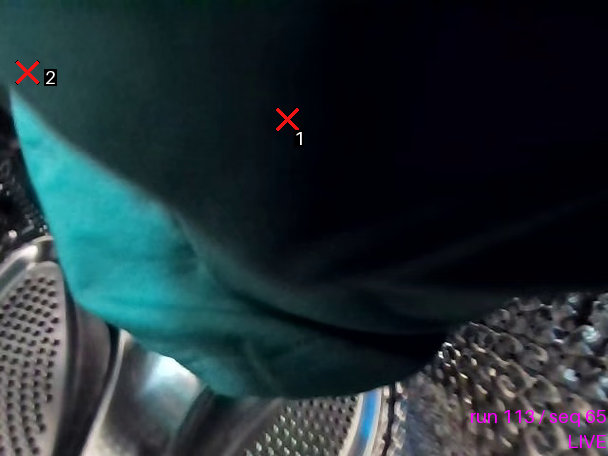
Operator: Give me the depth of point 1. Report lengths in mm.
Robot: 62
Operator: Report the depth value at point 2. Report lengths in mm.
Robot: 70
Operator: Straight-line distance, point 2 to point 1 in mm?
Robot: 65
